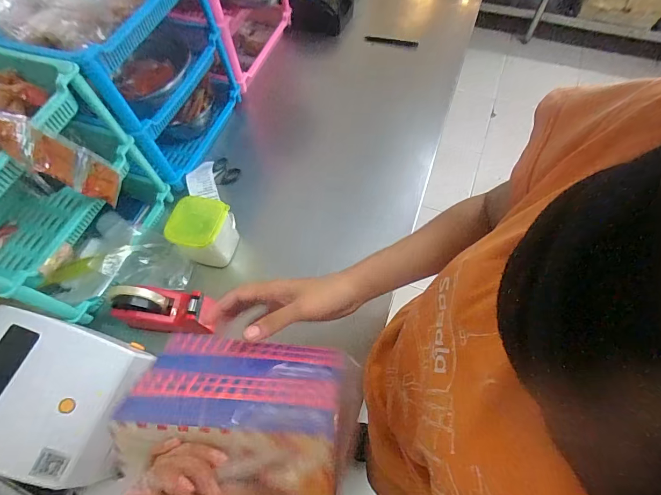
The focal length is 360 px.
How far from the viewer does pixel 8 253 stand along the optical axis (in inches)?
21.92

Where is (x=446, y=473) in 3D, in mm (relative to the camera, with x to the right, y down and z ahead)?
(78, 152, 240)

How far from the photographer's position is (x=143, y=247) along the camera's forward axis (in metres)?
0.663

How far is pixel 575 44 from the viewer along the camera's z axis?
2.130 meters

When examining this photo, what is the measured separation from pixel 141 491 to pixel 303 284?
20.3 cm

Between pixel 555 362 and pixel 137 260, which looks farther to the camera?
pixel 137 260

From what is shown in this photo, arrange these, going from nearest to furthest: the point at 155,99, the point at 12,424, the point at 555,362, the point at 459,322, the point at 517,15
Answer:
the point at 555,362, the point at 459,322, the point at 12,424, the point at 155,99, the point at 517,15

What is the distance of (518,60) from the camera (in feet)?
6.954

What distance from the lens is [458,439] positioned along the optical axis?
0.238 metres

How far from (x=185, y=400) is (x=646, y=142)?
1.228 feet

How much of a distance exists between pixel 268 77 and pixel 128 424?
914 mm

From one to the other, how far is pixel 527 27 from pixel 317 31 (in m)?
1.703

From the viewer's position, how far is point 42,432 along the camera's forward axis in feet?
1.395

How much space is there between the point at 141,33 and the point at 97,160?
0.693ft

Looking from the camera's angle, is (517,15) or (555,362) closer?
(555,362)

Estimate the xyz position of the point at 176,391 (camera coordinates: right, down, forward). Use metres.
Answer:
(-0.130, 0.122, 0.301)

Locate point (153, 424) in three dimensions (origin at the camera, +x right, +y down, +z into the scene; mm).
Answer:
(-136, 136, 274)

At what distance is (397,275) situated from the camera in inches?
15.18

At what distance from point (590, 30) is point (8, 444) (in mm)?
3033

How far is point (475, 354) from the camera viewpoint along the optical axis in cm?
25.6

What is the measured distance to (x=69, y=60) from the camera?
0.476m

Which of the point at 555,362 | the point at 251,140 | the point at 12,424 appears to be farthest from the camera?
the point at 251,140

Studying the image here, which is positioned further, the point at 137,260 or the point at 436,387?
the point at 137,260
